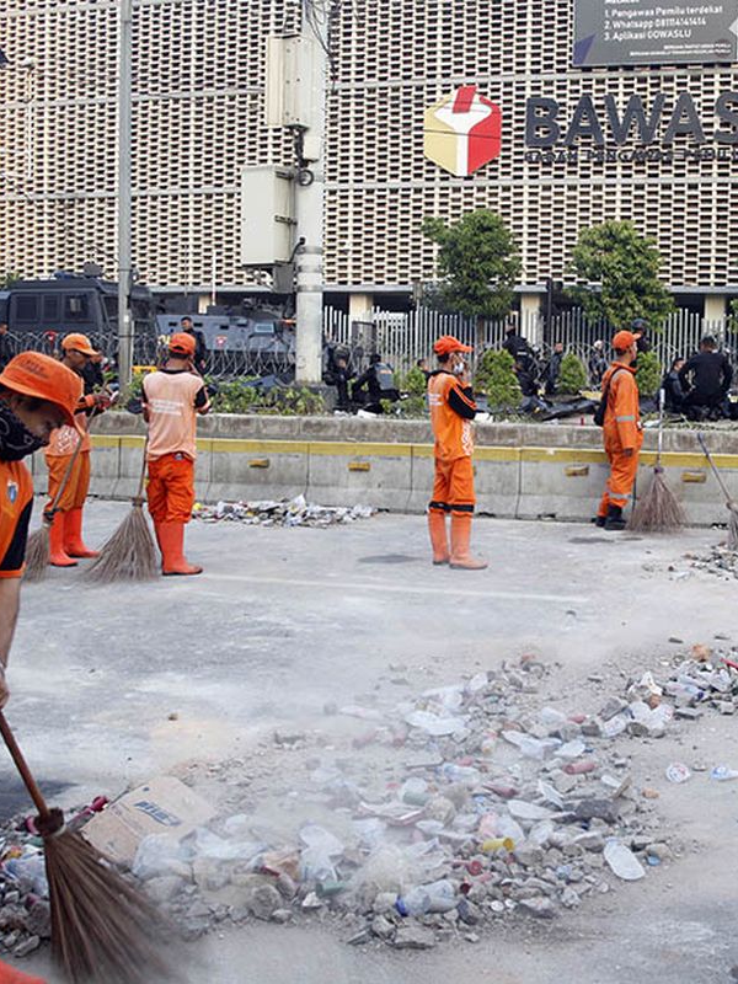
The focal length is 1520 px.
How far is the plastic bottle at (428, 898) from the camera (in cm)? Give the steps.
Edges: (398, 908), (457, 891)
Actual size ~ 19.4 cm
Apparent size = sqrt((457 - 398)**2 + (908 - 891)**2) = 61 px
Distance = focal length * actual size / apparent size = 1520 * 19.4 / 61 = 483.4 cm
